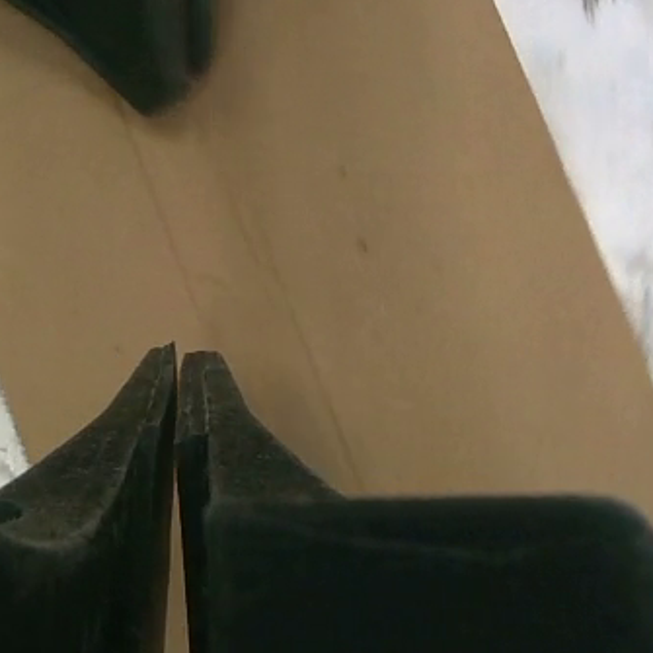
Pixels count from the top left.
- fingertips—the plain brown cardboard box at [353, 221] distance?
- 0.054 m
